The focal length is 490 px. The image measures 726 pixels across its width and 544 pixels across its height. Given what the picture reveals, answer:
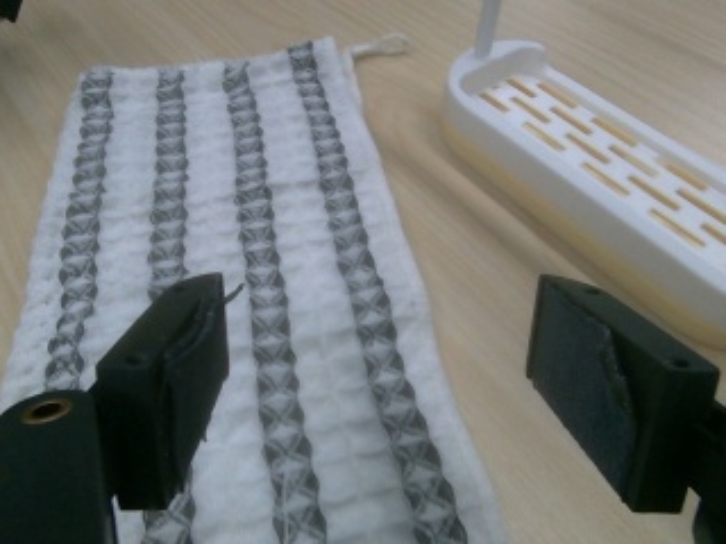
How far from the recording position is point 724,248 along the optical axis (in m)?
0.184

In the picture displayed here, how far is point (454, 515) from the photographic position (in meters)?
0.141

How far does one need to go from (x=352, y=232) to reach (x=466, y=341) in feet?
0.202

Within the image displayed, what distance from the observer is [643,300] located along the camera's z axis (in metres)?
0.181

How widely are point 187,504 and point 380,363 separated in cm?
7.2

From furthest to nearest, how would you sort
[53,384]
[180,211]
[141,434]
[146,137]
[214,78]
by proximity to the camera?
1. [214,78]
2. [146,137]
3. [180,211]
4. [53,384]
5. [141,434]

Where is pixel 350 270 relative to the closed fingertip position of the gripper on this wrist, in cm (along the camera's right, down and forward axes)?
(-0.7, -0.7, 7.5)

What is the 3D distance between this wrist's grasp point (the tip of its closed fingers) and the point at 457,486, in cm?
7.0

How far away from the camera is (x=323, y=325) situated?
0.174 metres

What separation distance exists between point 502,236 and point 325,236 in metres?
0.070

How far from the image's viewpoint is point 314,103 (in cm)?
24.3

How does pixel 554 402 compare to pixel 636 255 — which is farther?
pixel 636 255

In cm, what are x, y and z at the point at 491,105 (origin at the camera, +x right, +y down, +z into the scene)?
(5.8, -7.5, 22.6)

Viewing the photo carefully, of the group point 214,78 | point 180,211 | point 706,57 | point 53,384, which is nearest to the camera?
point 53,384

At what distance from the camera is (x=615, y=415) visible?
7.7 centimetres

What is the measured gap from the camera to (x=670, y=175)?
0.205 metres

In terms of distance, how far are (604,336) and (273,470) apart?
10.5 centimetres

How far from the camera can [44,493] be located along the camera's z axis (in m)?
0.049

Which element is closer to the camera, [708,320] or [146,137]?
[708,320]

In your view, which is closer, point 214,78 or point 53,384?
point 53,384

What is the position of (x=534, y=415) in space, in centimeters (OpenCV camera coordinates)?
(5.4, 4.6, 15.9)

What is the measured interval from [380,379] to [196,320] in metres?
0.093

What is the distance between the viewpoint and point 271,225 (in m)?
0.198

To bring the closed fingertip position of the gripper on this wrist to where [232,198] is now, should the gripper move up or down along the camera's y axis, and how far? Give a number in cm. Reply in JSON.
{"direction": "up", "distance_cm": 3.8}

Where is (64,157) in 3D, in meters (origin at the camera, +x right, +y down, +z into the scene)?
(-0.137, -0.053, 0.217)

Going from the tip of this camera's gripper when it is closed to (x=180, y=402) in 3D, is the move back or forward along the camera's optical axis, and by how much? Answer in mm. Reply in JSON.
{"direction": "back", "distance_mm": 41}

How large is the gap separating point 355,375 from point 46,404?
110mm
